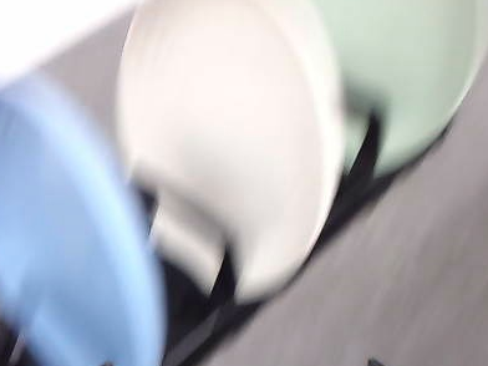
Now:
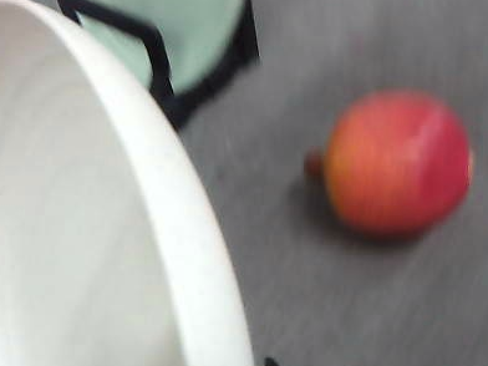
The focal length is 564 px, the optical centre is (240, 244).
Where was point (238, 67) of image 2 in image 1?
[433, 151]
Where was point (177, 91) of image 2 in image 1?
[382, 168]
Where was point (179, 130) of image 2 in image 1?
[380, 204]
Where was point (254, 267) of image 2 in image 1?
[477, 339]
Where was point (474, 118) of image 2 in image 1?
out of view
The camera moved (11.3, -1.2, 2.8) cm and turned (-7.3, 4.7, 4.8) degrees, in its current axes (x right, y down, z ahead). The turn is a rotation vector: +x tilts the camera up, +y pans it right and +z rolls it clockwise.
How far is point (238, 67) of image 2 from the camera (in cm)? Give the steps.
Match in image 1: (433, 151)
Lens distortion: small
Without the rotation = (433, 151) rotated by (7.3, -4.7, -4.8) degrees = (376, 64)
Parallax in x = 376 − 238 = 138 px
Pixels from centre = 376 − 240 = 136 px
Depth = (focal length × move right − pixels from centre × move ahead) ÷ parallax = (564 × 11.3 − 136 × 2.8) ÷ 138 = (6373.2 − 380.8) ÷ 138 = 5992.4 ÷ 138 = 43.4 cm
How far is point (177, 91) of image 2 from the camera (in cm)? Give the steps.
Match in image 1: (382, 168)
Lens distortion: small
Without the rotation = (382, 168) rotated by (7.3, -4.7, -4.8) degrees = (327, 85)
Parallax in x = 327 − 177 = 150 px
Pixels from centre = 327 − 240 = 87 px
Depth = (focal length × move right − pixels from centre × move ahead) ÷ parallax = (564 × 11.3 − 87 × 2.8) ÷ 150 = (6373.2 − 243.6) ÷ 150 = 6129.6 ÷ 150 = 40.9 cm
